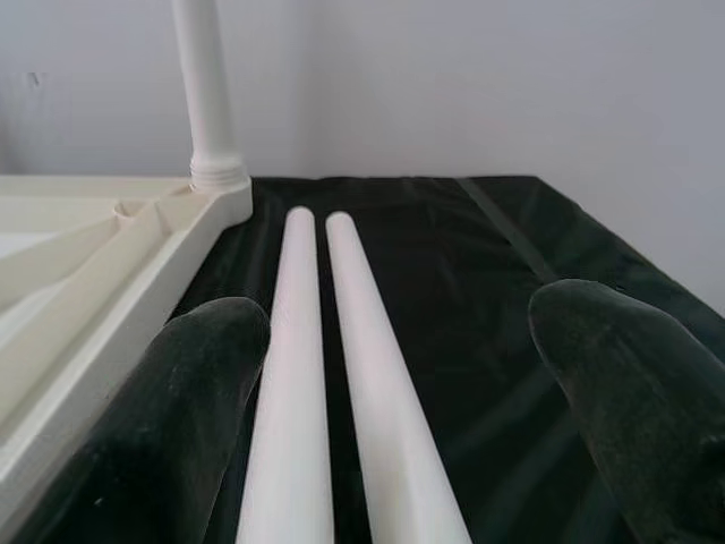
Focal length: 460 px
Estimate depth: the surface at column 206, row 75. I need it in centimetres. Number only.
35.4
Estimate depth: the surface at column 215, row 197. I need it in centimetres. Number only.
36.9
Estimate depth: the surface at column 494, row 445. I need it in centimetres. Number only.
20.3
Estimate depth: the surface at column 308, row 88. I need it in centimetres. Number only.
48.1
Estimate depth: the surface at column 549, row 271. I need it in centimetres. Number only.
35.0
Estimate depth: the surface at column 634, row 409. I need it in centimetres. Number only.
6.6
